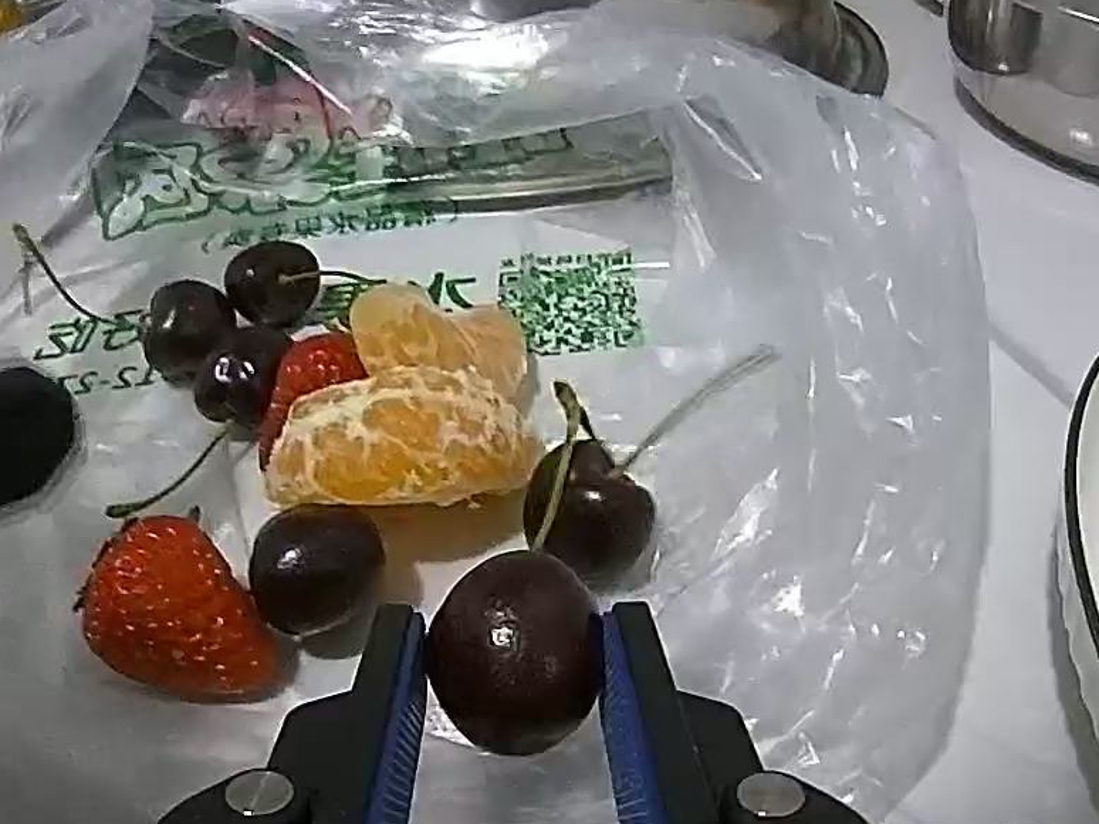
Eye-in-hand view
(1) If the arm on the image's left takes whichever of the two is further left, which does it take, the strawberry at x=169, y=620 or the dark cherry at x=517, y=625?
A: the strawberry B: the dark cherry
Solution: A
(2) For a vector drawn from the dark cherry at x=517, y=625 to the strawberry at x=169, y=620 in image coordinates, does its horizontal component point left or right?
A: right B: left
Solution: B
